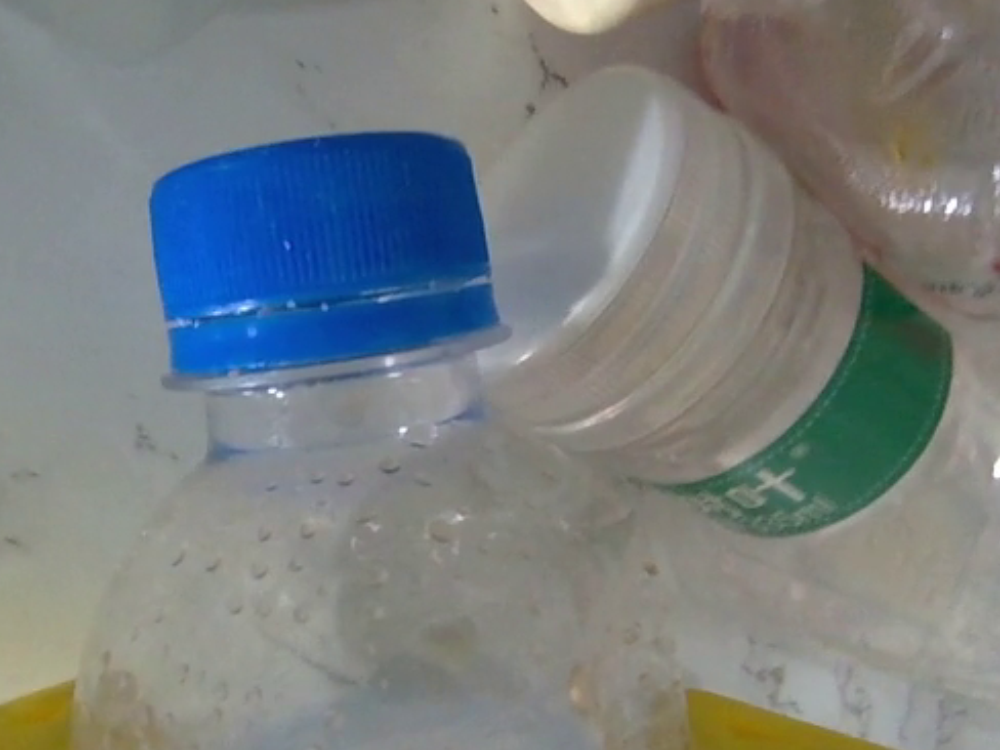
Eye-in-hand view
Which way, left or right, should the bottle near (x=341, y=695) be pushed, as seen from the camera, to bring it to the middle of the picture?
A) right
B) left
A) right
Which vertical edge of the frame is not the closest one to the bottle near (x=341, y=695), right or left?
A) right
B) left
A) right
